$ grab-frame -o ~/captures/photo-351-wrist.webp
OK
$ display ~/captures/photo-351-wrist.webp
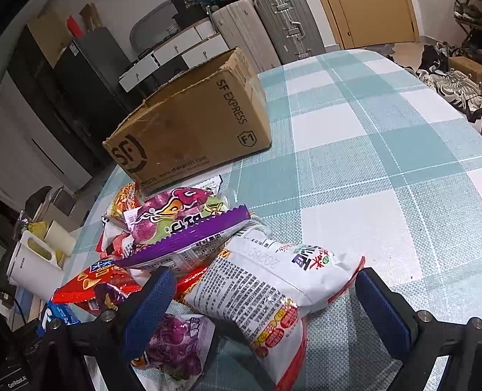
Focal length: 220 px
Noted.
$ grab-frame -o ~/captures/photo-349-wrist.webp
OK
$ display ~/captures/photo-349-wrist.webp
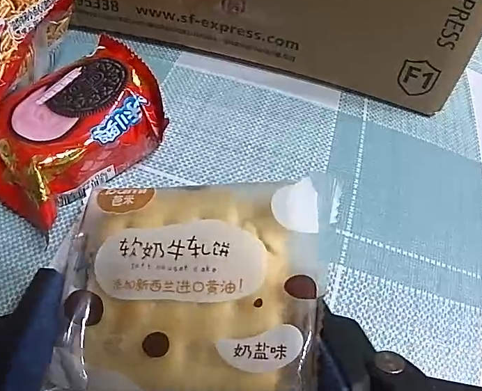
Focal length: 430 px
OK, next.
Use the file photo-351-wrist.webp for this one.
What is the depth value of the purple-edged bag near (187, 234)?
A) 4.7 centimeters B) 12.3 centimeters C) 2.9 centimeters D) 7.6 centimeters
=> B) 12.3 centimeters
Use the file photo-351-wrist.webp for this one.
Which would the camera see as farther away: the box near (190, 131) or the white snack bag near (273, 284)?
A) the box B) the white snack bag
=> A) the box
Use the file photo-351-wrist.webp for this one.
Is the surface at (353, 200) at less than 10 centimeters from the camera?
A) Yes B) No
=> B) No
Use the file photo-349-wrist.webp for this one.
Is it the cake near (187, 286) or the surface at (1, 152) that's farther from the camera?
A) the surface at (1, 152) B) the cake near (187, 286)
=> A) the surface at (1, 152)
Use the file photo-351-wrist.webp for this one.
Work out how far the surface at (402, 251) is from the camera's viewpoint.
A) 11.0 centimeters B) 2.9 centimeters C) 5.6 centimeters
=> A) 11.0 centimeters
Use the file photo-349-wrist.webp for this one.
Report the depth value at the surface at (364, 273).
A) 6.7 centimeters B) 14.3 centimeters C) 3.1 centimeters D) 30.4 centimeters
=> B) 14.3 centimeters
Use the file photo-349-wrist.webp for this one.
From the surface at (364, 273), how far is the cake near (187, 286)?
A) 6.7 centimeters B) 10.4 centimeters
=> A) 6.7 centimeters
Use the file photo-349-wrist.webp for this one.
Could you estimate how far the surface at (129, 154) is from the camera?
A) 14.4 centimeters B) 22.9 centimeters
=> A) 14.4 centimeters
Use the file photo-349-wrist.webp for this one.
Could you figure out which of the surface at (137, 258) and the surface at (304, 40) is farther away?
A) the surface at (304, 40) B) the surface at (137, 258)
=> A) the surface at (304, 40)
